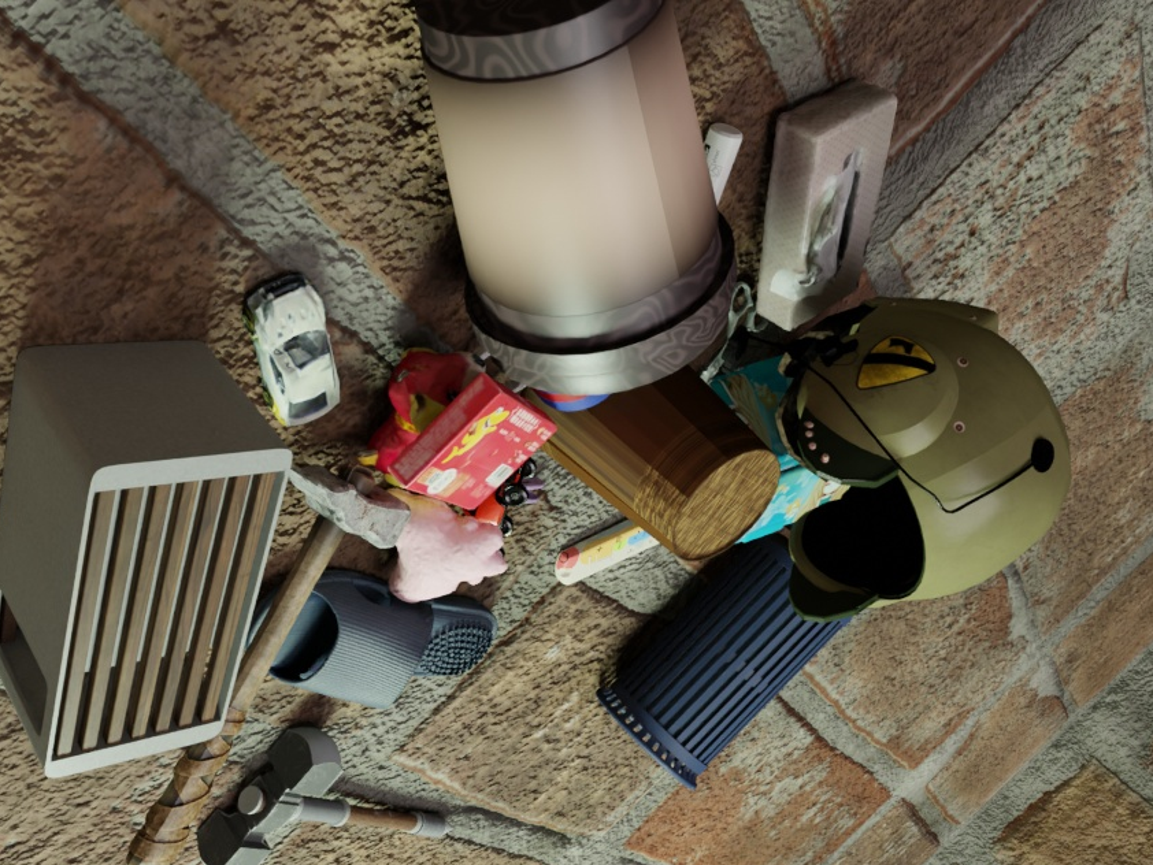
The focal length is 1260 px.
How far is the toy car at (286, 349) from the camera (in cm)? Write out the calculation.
Edge pixels: (275, 275), (314, 420)
Physical span ≈ 9.4 cm
Span in pixels = √((314 − 275)² + (420 − 275)²) = 150 px
Depth = focal length × physical span / span in pixels = 1260 × 9.4 / 150 = 79.0 cm
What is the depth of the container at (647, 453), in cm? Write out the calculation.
Edge pixels: (548, 411), (722, 551)
Physical span ≈ 16.7 cm
Span in pixels = √((722 − 548)² + (551 − 411)²) = 223 px
Depth = focal length × physical span / span in pixels = 1260 × 16.7 / 223 = 94.4 cm
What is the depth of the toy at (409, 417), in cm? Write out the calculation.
Edge pixels: (465, 354), (363, 464)
Physical span ≈ 10.5 cm
Span in pixels = √((465 − 363)² + (464 − 354)²) = 150 px
Depth = focal length × physical span / span in pixels = 1260 × 10.5 / 150 = 88.2 cm
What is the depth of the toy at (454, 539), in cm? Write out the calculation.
Edge pixels: (394, 565), (507, 564)
Physical span ≈ 8.5 cm
Span in pixels = √((507 − 394)² + (565 − 564)²) = 113 px
Depth = focal length × physical span / span in pixels = 1260 × 8.5 / 113 = 94.8 cm
